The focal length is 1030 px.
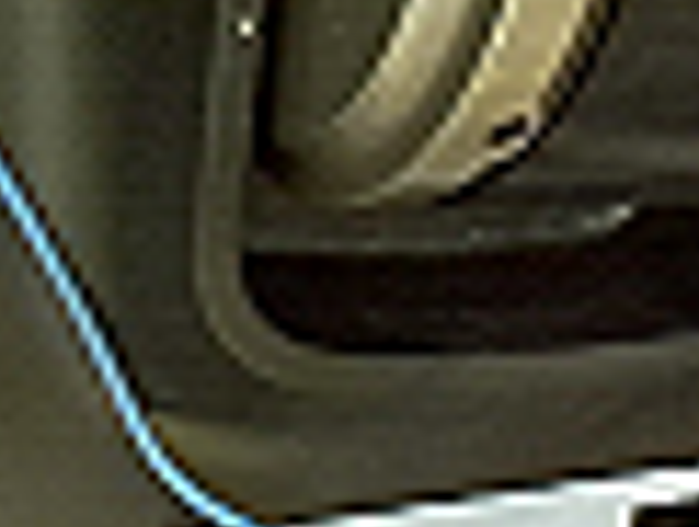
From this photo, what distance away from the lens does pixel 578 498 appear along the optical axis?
323 millimetres

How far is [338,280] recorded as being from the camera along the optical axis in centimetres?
28.9

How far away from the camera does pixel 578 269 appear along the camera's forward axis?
333mm

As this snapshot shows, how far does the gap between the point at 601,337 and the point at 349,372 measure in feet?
0.27

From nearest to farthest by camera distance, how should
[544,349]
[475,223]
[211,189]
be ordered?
[211,189] < [544,349] < [475,223]

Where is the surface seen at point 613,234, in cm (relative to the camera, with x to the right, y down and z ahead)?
(8.5, -0.9, 35.3)

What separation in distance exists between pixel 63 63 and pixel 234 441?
0.334 feet

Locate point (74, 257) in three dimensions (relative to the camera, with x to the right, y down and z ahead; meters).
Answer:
(-0.062, -0.001, 0.224)

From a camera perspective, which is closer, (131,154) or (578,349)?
(131,154)

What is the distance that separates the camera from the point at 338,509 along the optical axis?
0.920 feet

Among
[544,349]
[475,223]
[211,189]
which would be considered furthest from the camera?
[475,223]

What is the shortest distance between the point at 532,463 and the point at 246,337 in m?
0.12

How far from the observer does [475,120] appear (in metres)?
0.18

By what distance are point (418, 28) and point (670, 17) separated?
0.04 meters

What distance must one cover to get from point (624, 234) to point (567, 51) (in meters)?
0.19

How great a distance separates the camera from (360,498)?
0.28m

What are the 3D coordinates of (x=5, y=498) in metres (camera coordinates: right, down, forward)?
(-0.080, 0.055, 0.231)

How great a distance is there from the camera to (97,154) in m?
0.22

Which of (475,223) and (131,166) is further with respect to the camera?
(475,223)

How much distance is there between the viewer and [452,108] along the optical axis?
0.587 feet

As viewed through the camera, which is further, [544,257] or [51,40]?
[544,257]

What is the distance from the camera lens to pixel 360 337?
25.2 cm

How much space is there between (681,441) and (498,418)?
0.253 ft
